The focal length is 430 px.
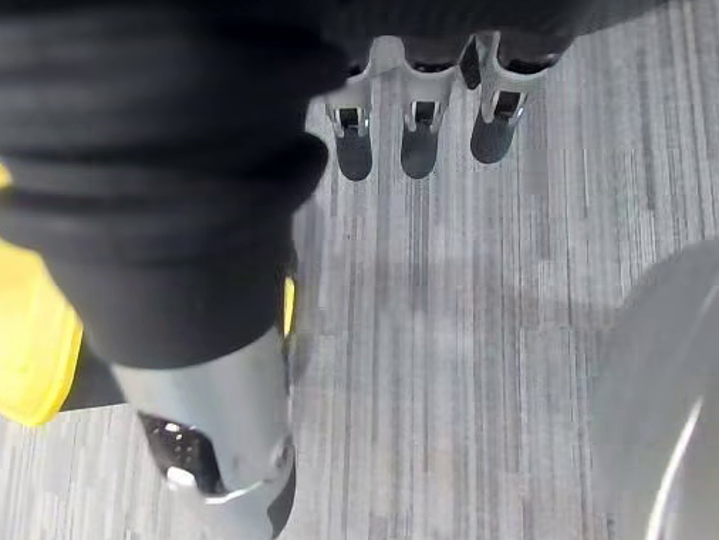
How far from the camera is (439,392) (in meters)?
0.616

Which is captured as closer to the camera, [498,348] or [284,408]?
[284,408]

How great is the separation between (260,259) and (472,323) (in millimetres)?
587

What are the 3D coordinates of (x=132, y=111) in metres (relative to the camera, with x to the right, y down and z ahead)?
(-0.022, -0.016, 0.042)

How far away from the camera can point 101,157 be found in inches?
1.75

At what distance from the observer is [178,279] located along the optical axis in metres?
0.054

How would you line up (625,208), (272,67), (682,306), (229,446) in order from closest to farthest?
1. (272,67)
2. (229,446)
3. (682,306)
4. (625,208)

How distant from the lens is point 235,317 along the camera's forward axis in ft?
0.199

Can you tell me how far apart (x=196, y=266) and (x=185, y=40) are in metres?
0.025

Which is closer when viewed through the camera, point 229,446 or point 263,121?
point 263,121

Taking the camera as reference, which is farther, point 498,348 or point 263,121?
point 498,348

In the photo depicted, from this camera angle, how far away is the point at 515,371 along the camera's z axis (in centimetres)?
57.6

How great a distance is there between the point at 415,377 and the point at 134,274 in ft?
2.019

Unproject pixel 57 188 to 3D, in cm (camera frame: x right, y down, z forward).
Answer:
(-3.3, -0.9, 4.7)

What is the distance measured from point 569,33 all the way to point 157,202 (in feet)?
0.236

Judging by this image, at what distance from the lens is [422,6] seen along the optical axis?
59 millimetres

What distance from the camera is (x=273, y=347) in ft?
0.229

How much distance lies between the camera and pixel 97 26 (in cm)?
3.8

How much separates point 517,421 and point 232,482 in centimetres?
56.3

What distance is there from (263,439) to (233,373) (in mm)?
18

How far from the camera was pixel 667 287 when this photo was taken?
0.229 meters

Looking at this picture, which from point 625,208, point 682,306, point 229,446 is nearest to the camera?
point 229,446

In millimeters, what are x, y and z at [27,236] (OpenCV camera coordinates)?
(-40, -4, 51)
